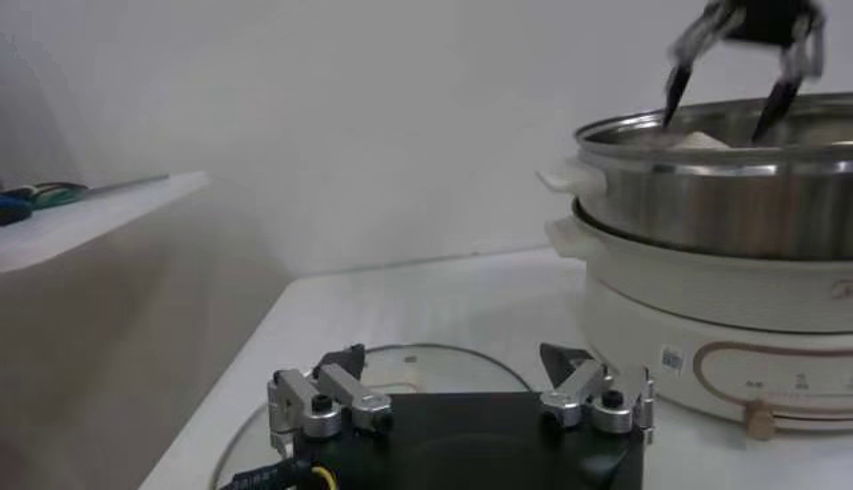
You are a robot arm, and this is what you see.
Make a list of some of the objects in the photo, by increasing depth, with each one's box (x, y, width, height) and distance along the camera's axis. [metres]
- stainless steel steamer pot: [544, 93, 309, 168]; 0.289 m
- white electric cooker: [546, 206, 307, 232]; 0.303 m
- white shelf: [0, 172, 208, 101]; 0.361 m
- white food item: [672, 132, 58, 17]; 0.452 m

